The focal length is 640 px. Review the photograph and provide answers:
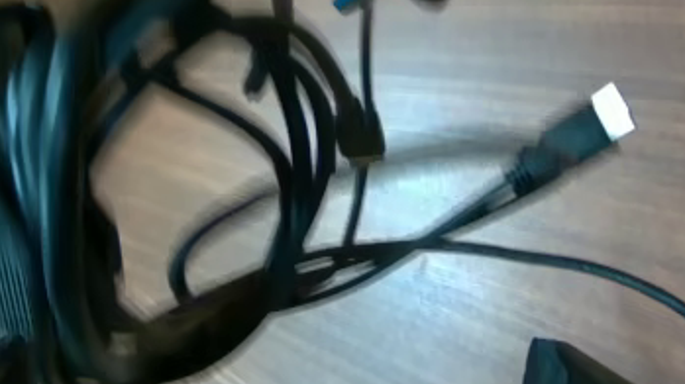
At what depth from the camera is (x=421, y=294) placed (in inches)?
18.40

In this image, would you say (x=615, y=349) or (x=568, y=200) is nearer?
(x=615, y=349)

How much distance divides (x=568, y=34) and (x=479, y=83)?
0.230 ft

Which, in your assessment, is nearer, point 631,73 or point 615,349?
point 615,349

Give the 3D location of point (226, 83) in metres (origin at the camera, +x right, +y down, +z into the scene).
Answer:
(-0.124, -0.117, 0.666)

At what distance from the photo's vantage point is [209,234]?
0.616 metres

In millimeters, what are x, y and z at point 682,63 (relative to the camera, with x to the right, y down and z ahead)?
(210, -81, 407)

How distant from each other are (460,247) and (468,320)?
0.050 meters

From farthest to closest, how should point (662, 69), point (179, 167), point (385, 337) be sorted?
point (179, 167), point (385, 337), point (662, 69)

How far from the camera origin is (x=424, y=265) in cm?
47.2

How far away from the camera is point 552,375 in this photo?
9.4cm

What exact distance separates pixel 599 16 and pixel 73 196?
0.428 meters

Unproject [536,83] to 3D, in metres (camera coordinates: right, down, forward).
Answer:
(0.137, -0.078, 0.460)

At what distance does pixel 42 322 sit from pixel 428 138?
418 mm

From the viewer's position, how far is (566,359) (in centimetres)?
9.0

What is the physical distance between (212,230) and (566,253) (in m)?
0.331

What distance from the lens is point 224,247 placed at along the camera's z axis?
59.8 centimetres

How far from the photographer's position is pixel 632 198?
0.403m

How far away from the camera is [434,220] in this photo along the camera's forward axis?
477 mm

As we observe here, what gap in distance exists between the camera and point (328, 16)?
1.989 ft

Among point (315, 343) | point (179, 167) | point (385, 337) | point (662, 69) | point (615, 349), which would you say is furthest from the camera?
point (179, 167)

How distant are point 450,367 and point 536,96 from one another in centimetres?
19.5

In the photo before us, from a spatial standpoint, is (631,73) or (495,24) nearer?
(631,73)
